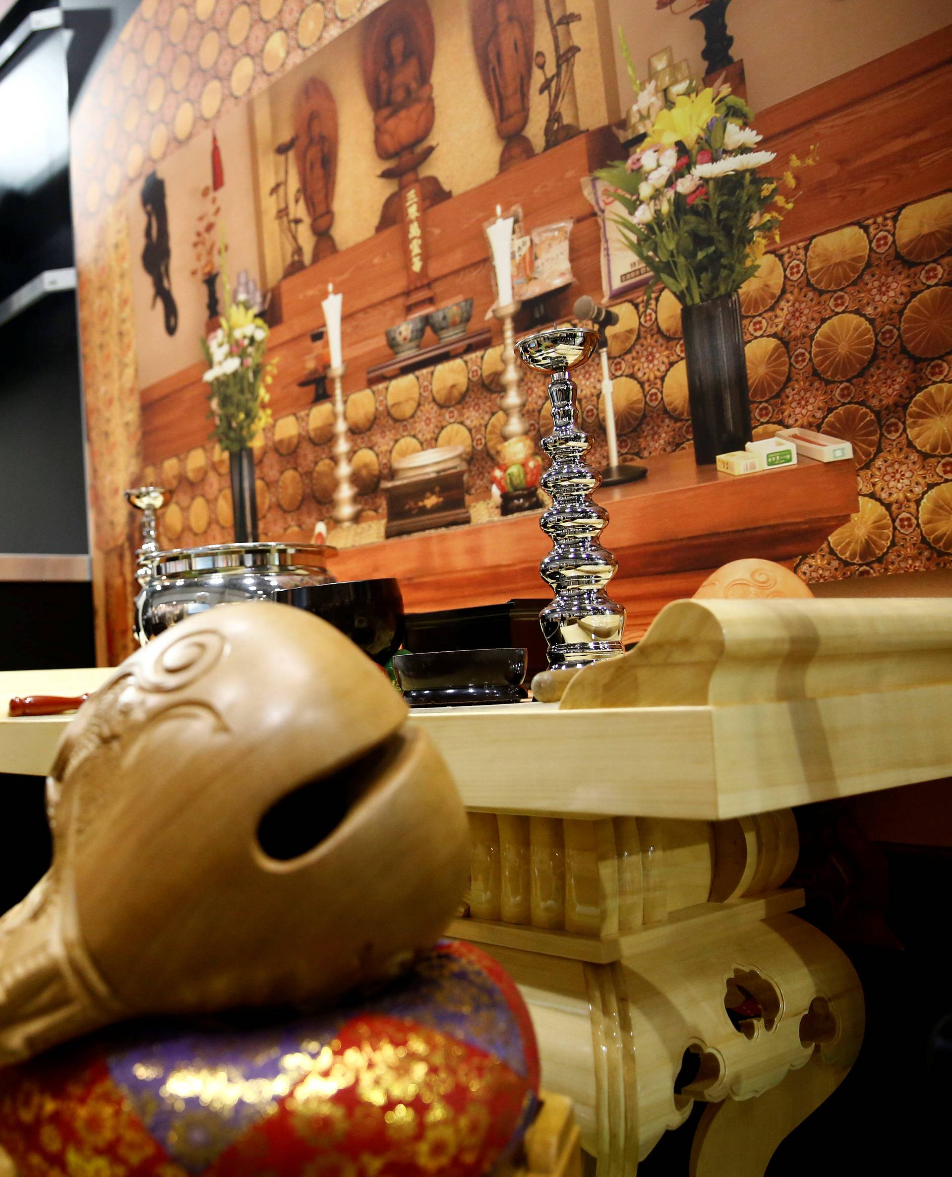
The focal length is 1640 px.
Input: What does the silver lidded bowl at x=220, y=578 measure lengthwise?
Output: It measures roughly 0.6 feet.
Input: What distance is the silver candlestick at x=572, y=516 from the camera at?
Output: 4.4 feet.
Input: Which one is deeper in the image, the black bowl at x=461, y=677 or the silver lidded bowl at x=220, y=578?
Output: My answer is the silver lidded bowl.
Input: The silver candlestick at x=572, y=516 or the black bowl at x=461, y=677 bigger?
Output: The silver candlestick, by longest dimension.
